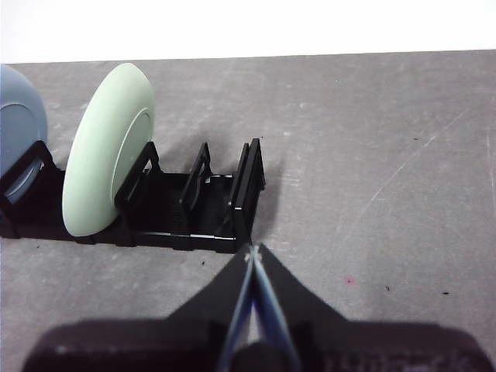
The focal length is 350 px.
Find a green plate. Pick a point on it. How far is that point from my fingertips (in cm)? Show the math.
Where the fingertips would meet: pixel (256, 268), depth: about 12.3 cm
Green plate: pixel (105, 151), depth: about 31.5 cm
Ahead = object depth - fingertip depth = 31.5 - 12.3 = 19.2 cm
Right of the fingertips: about -13.5 cm
Down from the fingertips: about -6.0 cm
Distance = sqrt(ahead^2 + right^2 + down^2) = sqrt(19.2^2 + (-13.5)^2 + (-6.0)^2) = 24.2 cm
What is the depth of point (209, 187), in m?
0.47
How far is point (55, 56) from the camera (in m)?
0.85
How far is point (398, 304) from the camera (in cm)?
33.5
